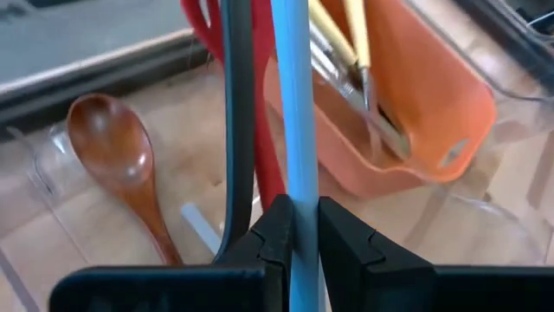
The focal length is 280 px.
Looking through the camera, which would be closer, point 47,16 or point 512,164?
point 47,16

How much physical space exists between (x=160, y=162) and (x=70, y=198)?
5.5 cm

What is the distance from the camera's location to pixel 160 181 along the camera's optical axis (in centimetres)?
19.0

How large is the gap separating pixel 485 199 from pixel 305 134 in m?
0.299

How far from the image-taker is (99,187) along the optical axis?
0.176m

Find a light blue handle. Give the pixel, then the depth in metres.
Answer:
(293,113), 0.092 metres

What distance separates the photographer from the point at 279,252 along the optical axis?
0.211 ft

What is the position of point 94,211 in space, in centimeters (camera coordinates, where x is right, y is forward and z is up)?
(-11.2, 16.9, -3.2)

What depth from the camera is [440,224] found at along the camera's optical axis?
26.0 cm

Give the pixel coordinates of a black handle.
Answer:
(237, 121)

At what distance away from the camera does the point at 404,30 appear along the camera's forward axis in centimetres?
25.5

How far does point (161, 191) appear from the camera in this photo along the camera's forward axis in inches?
7.37

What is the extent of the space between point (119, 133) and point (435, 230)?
0.273 meters

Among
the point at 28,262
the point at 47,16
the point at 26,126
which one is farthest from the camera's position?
the point at 47,16

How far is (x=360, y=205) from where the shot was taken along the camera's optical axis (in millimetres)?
238

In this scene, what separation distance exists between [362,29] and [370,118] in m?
0.077

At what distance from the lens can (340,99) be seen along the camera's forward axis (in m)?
0.242

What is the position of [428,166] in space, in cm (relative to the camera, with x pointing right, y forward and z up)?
(12.2, 22.8, -0.7)

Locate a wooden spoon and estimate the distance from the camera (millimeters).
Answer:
(121, 160), 183 millimeters

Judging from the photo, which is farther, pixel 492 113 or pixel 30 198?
pixel 492 113
